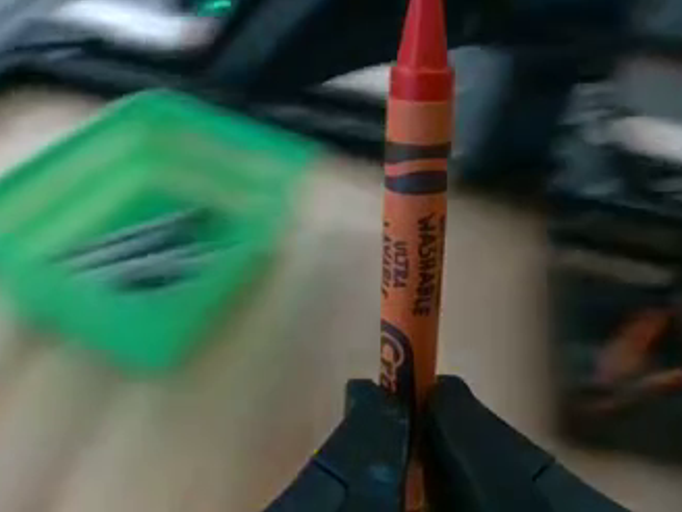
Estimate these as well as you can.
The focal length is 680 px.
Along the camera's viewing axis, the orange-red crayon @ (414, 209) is 8.6cm out.
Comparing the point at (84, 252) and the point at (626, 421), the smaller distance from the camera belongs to the point at (626, 421).
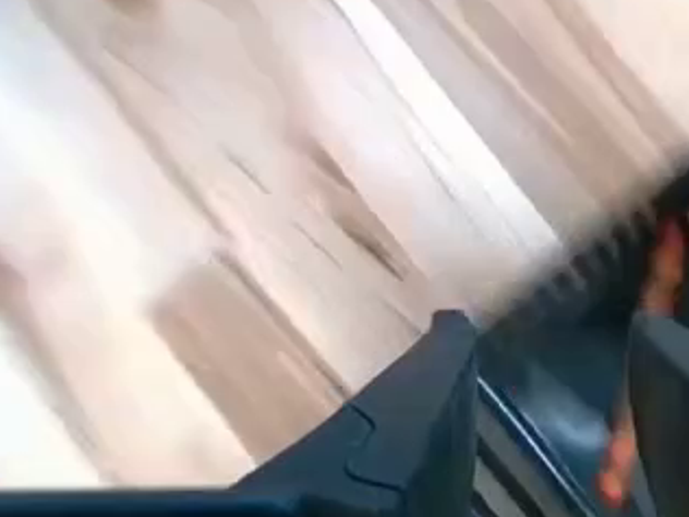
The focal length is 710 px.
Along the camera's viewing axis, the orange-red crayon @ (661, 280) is 21.7cm out.
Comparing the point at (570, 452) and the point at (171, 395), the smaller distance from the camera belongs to the point at (570, 452).
